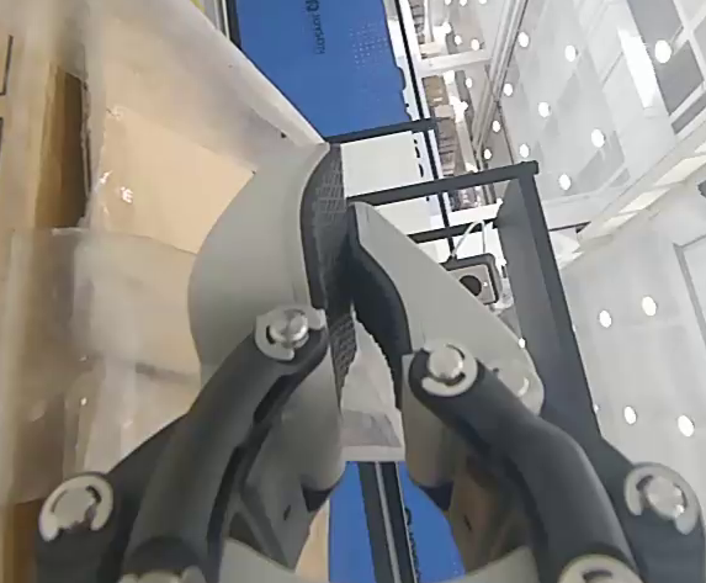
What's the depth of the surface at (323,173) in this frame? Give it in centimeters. It's roughly 11.7 cm from the lens.
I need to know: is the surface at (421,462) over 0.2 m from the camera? no
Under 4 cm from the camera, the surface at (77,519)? no
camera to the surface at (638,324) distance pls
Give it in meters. That's 6.059 m.
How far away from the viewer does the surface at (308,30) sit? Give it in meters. It's about 3.386 m away.
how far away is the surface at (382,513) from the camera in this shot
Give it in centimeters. It's 97.1 cm away.
